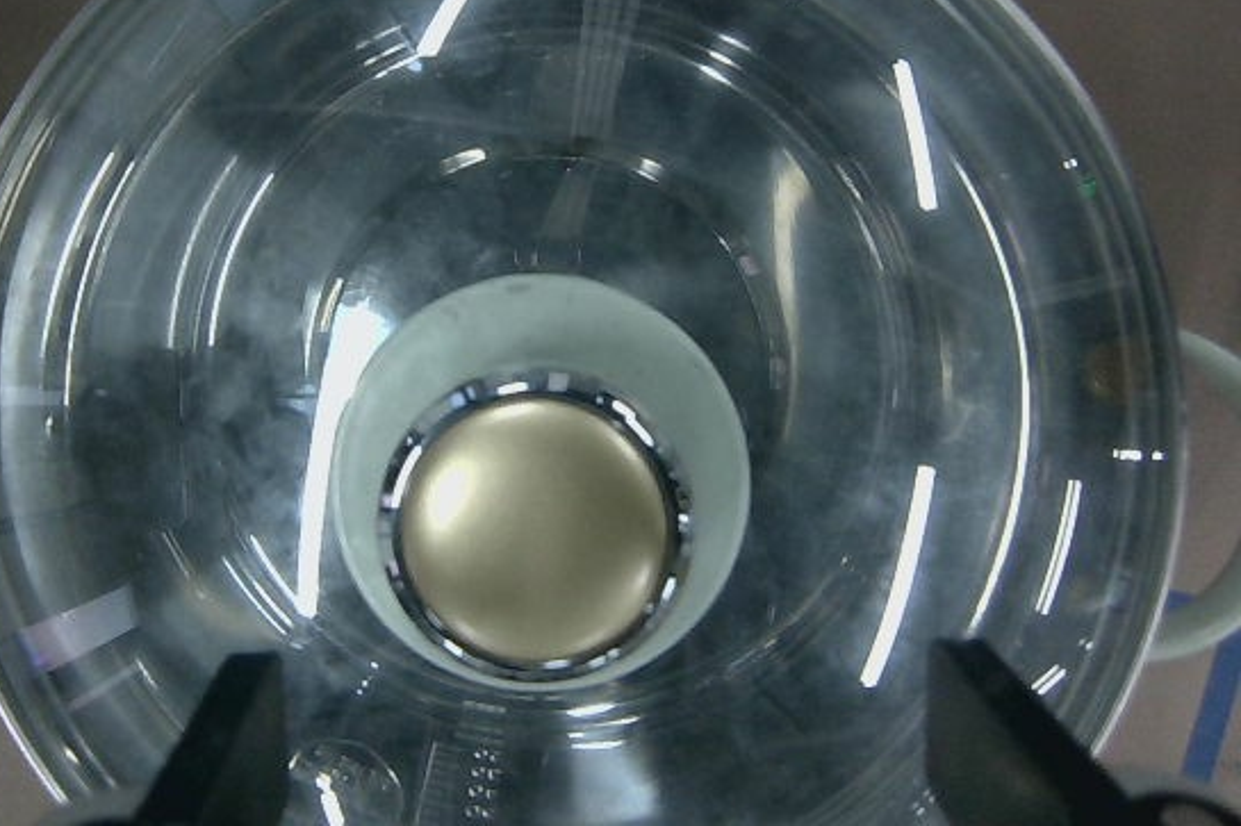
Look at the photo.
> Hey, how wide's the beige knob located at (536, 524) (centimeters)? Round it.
4 centimeters
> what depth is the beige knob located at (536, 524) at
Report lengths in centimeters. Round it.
15 centimeters
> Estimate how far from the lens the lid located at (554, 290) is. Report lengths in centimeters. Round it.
17 centimeters
